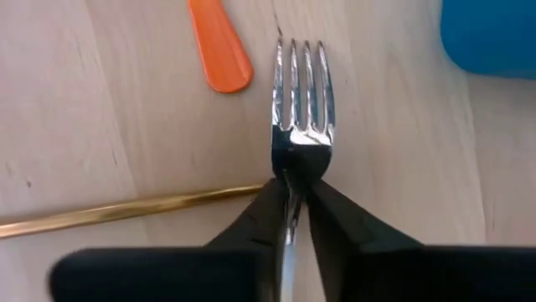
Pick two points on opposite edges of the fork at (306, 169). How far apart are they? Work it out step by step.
Actual size ≈ 1.8 cm
Endpoints: (273, 169), (326, 169)
Apparent size = 326 − 273 = 53 px
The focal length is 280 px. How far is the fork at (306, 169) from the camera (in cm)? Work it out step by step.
Distance from the camera = focal length × actual size / apparent size = 280 × 1.8 / 53 = 9.5 cm
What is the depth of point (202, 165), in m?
0.100
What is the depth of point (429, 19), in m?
0.103
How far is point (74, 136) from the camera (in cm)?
9.5
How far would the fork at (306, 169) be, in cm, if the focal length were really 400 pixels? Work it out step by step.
Distance from the camera = focal length × actual size / apparent size = 400 × 1.8 / 53 = 13.6 cm
